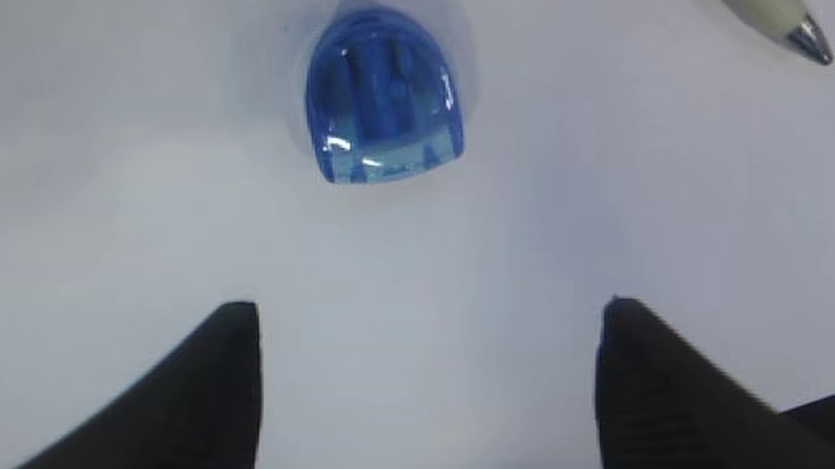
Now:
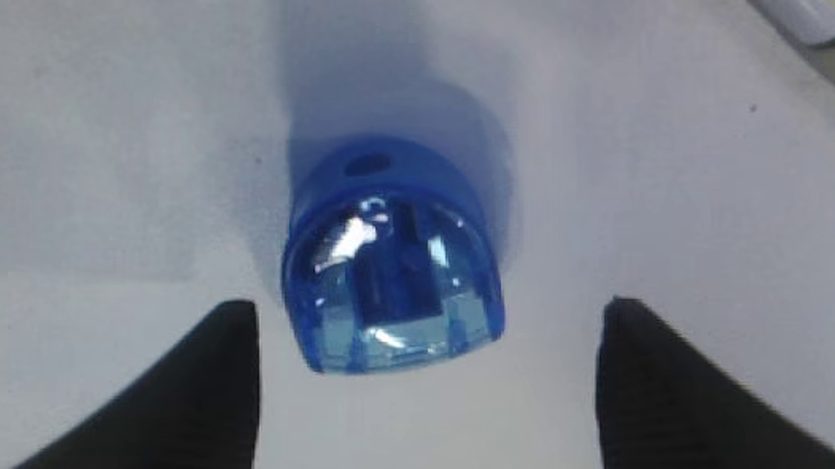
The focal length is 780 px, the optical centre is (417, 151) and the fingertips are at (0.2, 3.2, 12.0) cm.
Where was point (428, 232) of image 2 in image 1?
[408, 68]
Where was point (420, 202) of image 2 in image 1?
[403, 41]
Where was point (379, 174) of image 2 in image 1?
[373, 23]
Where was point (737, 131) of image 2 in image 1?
[622, 4]
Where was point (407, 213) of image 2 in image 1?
[393, 51]
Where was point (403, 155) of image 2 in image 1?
[390, 17]
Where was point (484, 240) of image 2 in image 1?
[449, 80]
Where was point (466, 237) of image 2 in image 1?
[436, 73]
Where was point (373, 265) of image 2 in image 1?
[369, 93]
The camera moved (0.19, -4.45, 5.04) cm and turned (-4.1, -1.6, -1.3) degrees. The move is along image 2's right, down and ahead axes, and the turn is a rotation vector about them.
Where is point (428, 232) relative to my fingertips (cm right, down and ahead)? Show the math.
In image 1: (408, 68)
Lens distortion: small
With the camera's turn undone = (408, 68) rotated by (4.1, 1.6, 1.3) degrees = (432, 11)
Shift in y = 11 - 232 = -221 px
Pixels from centre = 11 - 151 = -140 px
Depth = (focal length · move down - pixels from centre · move ahead) / shift = (780 · (-4.45) - (-140) · 5.04) / (-221) = (-3471 - (-705.6)) / (-221) = -2765.4 / (-221) = 12.5 cm
Right of the camera = (x - centre x) · depth / focal length = (428 - 417) · 12.5 / 780 = 0.2 cm
Down from the camera = (y - centre y) · depth / focal length = (232 - 151) · 12.5 / 780 = 1.3 cm
Offset = (right, down, depth) - fingertips = (0.2, 1.3, 12.5) - (0.2, 3.2, 12.0) = (0.0, -1.9, 0.5) cm
If I closed now, would that point be between the fingertips? maybe
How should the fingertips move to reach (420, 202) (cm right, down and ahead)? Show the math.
In image 1: (403, 41)
Lens distortion: small
With the camera's turn undone = (403, 41) rotated by (4.1, 1.6, 1.3) degrees = (428, -17)
Shift in y = -17 - 202 = -219 px
Pixels from centre = -17 - 151 = -168 px
Depth = (focal length · move down - pixels from centre · move ahead) / shift = (780 · (-4.45) - (-168) · 5.04) / (-219) = (-3471 - (-846.72)) / (-219) = -2624.28 / (-219) = 12.0 cm
Right of the camera = (x - centre x) · depth / focal length = (420 - 417) · 12.0 / 780 = 0.0 cm
Down from the camera = (y - centre y) · depth / focal length = (202 - 151) · 12.0 / 780 = 0.8 cm
Offset = (right, down, depth) - fingertips = (0.0, 0.8, 12.0) - (0.2, 3.2, 12.0) = (-0.2, -2.4, 0.0) cm
If I closed now, would that point be between the fingertips? no
